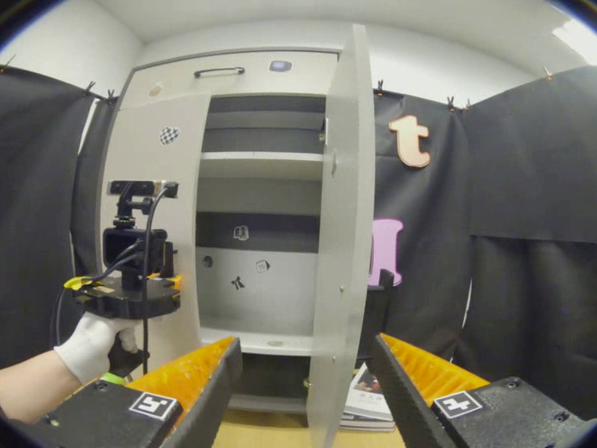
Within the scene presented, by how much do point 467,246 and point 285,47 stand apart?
113.6cm

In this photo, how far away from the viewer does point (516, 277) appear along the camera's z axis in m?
0.745

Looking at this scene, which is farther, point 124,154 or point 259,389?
point 259,389

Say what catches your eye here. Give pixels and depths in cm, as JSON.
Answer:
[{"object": "top drawer", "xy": [236, 71], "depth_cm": 47.2}]

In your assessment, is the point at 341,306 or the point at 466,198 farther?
the point at 466,198

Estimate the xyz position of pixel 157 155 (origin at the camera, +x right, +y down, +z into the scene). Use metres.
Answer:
(-0.291, -0.166, 0.463)

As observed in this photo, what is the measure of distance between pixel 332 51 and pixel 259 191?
506 mm

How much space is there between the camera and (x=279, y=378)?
0.674 metres

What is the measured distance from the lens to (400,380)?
0.089m

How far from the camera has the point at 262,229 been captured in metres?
0.804

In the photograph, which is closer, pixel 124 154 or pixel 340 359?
pixel 340 359

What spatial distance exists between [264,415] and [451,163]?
1.392 m

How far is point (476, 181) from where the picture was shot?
3.215 ft

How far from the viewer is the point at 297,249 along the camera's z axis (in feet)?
2.637

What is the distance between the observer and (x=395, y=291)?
102.5cm

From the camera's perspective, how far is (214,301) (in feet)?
2.653

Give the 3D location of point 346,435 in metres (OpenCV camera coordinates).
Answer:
(0.130, 0.647, 0.463)

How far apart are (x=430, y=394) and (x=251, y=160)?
0.482 m
